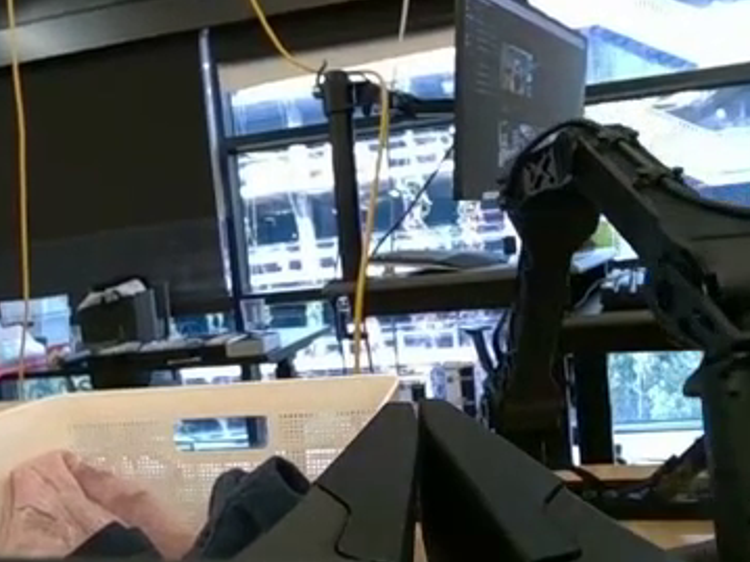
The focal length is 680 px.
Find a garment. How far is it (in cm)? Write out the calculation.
Pixel: (69, 496)
Edge pixels: (9, 504), (164, 506)
Apparent size = √((164 - 9)² + (506 - 504)²) = 155 px
Physical size ≈ 10.9 cm
Depth = focal length × physical size / apparent size = 680 × 10.9 / 155 = 47.8 cm
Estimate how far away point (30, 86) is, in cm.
333.8
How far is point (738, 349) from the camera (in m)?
0.32
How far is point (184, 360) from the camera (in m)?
2.35
